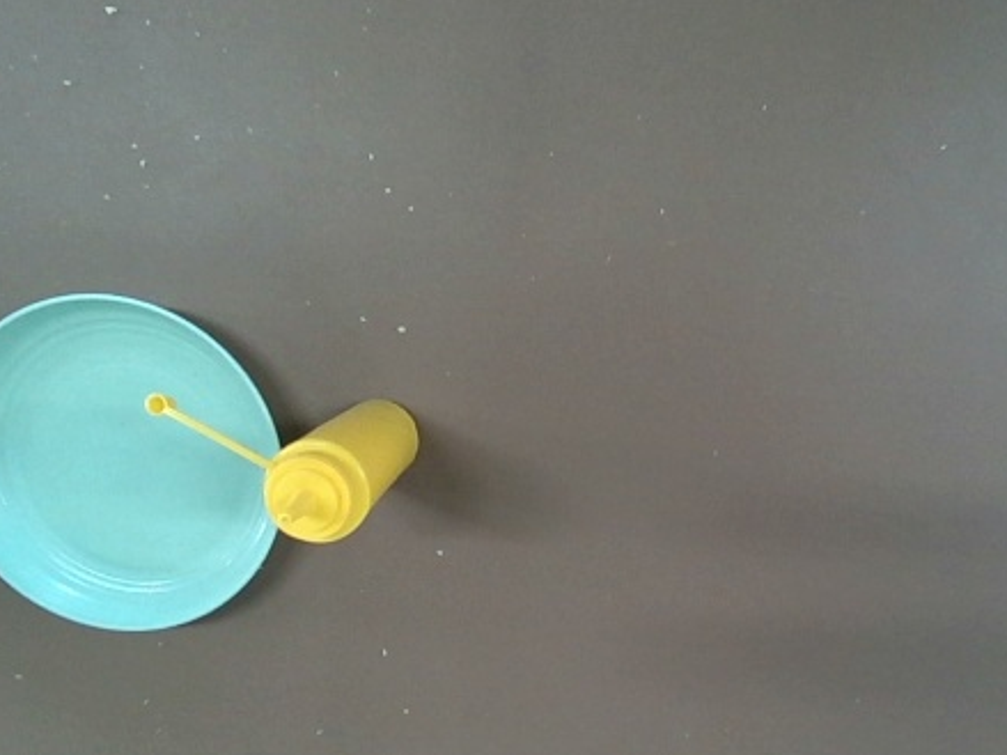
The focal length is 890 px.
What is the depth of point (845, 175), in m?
0.497
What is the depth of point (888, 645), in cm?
56.3
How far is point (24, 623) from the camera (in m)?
0.559
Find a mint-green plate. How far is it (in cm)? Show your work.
Position in the image: (113, 517)
Endpoints: (108, 297), (108, 627)
Size in the image = 627 - 297 = 330 px
True size: about 19.6 cm
Distance = focal length * true size / size in the image = 890 * 19.6 / 330 = 52.9 cm
